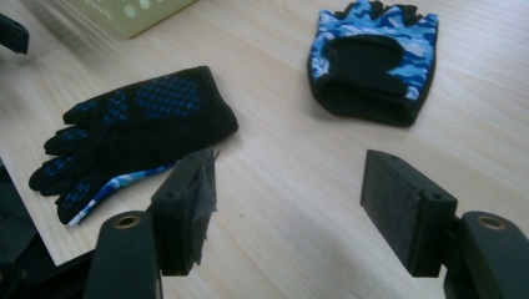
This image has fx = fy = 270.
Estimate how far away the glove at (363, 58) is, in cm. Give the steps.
Physical size: about 8.1 cm
Opposite edges: (311, 50), (433, 70)
Size in pixels = sqrt((433 - 311)^2 + (70 - 50)^2) = 124 px
Distance from the camera = focal length * physical size / size in pixels = 270 * 8.1 / 124 = 17.6 cm
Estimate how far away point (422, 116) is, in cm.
16.9
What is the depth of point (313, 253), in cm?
13.2
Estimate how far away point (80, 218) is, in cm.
14.9
